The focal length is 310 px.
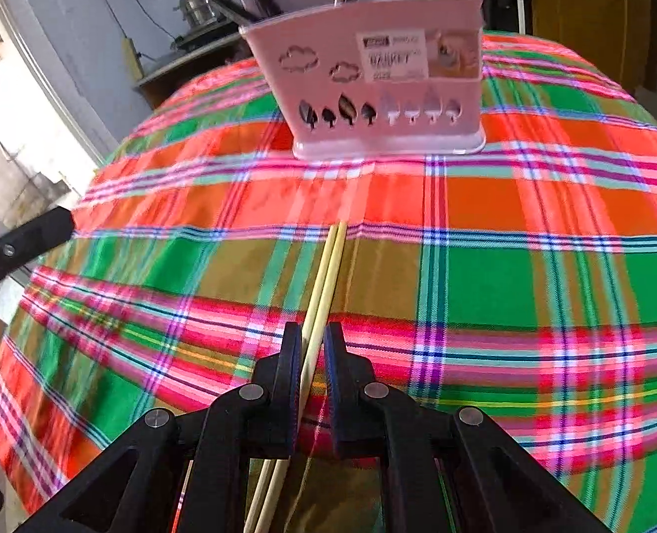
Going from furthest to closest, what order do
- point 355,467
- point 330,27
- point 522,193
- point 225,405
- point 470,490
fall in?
point 522,193 → point 330,27 → point 355,467 → point 225,405 → point 470,490

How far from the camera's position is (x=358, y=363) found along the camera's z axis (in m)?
0.096

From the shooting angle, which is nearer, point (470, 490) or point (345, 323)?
point (470, 490)

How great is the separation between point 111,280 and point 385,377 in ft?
0.727

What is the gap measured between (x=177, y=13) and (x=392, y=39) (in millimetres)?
1799

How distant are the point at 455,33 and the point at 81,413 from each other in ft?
1.085

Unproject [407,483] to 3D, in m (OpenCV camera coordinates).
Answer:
(0.017, 0.044, 0.049)

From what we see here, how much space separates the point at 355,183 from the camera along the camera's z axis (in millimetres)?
190

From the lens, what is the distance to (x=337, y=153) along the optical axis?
21.1 centimetres

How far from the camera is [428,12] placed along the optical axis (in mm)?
112

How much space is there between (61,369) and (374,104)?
1.012ft

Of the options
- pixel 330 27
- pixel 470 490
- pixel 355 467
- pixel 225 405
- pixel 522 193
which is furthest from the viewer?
pixel 522 193

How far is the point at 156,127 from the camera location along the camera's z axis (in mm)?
369

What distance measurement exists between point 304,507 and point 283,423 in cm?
6.4

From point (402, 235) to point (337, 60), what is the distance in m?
0.111

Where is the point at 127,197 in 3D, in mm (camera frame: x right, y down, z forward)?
(-213, -73, 269)

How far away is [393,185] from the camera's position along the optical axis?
18.1cm

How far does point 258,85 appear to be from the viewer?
0.323 meters

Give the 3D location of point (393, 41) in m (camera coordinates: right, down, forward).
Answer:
(0.038, -0.124, 0.134)

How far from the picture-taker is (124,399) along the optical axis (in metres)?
0.142

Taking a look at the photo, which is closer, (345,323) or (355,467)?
(355,467)

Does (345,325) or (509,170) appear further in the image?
(509,170)

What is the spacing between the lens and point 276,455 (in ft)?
0.218
